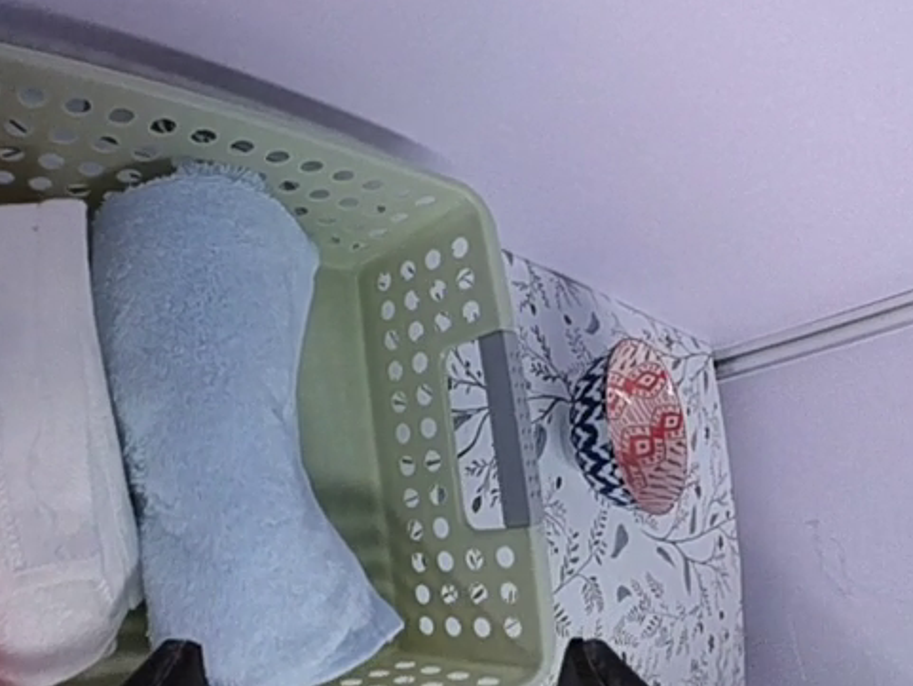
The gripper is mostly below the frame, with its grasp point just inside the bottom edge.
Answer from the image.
| gap fingertips the light blue towel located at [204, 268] | 14.3 cm |
| the green perforated basket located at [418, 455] lateral position vs fingertips | 1.5 cm to the right |
